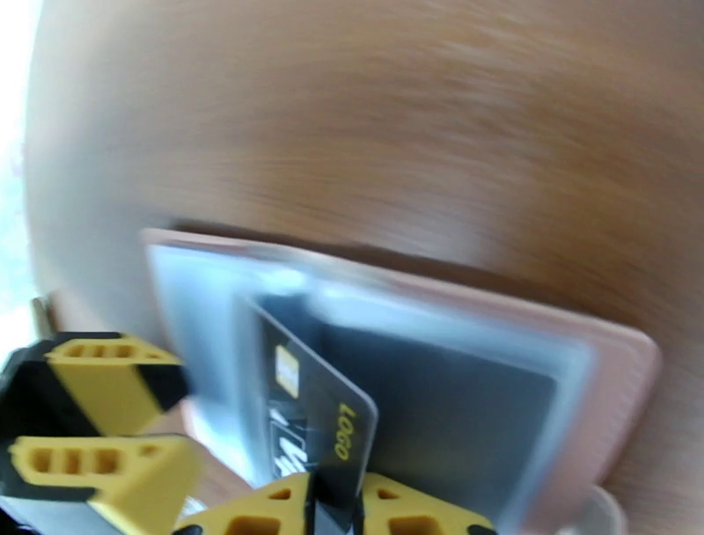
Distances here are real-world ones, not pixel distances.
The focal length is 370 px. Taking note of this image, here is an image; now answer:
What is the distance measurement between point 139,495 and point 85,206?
0.570 feet

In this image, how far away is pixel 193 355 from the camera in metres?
0.131

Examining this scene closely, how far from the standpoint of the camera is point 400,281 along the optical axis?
0.076 meters

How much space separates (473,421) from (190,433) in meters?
0.151

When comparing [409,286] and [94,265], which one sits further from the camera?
[94,265]

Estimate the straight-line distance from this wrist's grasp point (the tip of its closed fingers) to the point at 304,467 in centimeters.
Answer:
1.3

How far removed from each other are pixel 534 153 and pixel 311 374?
65 millimetres

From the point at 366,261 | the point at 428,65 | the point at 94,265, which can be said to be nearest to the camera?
the point at 428,65

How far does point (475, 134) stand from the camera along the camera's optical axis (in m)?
0.060

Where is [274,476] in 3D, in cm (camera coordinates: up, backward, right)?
(-6.0, -10.9, -2.3)

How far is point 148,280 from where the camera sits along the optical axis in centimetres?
14.3

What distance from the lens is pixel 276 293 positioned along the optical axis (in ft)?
0.307

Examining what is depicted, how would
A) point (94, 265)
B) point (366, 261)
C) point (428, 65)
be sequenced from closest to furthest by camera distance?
1. point (428, 65)
2. point (366, 261)
3. point (94, 265)

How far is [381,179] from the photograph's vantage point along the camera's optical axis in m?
0.074

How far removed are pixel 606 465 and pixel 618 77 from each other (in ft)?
0.264

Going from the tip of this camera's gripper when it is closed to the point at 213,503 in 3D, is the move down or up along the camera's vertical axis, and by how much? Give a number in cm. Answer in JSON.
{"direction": "down", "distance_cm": 8.6}

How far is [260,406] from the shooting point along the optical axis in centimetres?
10.8

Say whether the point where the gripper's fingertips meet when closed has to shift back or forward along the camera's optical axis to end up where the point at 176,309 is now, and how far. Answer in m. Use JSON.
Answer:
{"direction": "forward", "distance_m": 0.038}

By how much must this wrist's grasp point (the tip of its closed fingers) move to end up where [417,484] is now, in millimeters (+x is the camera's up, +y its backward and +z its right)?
(-1, 3, 17)

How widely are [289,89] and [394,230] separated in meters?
0.043

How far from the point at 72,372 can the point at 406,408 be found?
0.410ft

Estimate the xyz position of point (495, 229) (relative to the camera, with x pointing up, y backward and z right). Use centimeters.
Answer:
(1.2, -6.4, 2.8)

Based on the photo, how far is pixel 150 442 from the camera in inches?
3.50

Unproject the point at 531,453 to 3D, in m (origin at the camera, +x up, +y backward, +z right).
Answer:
(-0.035, -0.067, 0.041)

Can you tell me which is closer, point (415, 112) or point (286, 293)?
point (415, 112)

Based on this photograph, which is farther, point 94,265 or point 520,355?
point 94,265

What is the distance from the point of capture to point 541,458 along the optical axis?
0.067m
